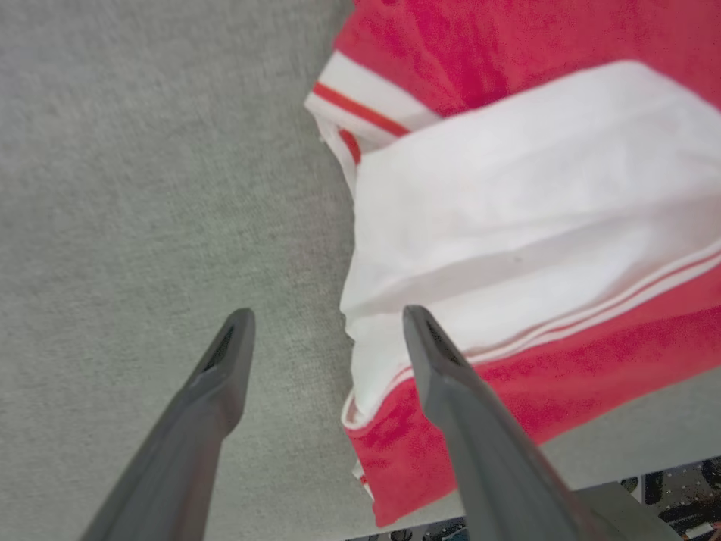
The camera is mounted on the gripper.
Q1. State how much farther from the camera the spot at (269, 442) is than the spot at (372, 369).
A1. 30mm

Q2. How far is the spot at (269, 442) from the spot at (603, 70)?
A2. 193mm

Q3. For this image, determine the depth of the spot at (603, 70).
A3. 122mm

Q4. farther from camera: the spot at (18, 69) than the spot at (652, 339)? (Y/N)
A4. N

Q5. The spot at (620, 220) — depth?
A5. 135mm

